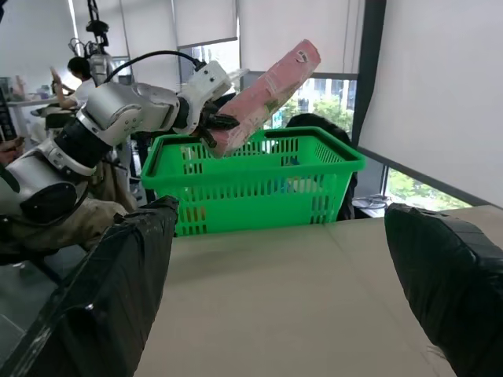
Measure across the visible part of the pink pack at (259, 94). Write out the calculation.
True size ~ 6.4 cm
Endpoints: (250, 85), (275, 111)
Size in the image = sqrt((275 - 250)**2 + (111 - 85)**2) = 36 px
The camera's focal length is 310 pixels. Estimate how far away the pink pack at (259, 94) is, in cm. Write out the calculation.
Distance from the camera = focal length * true size / size in the image = 310 * 6.4 / 36 = 55.1 cm
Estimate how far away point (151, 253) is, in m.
0.076
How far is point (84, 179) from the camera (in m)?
0.383
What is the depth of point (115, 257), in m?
0.063
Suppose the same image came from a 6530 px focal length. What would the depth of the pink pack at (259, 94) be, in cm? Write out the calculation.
Distance from the camera = focal length * true size / size in the image = 6530 * 6.4 / 36 = 1160.9 cm
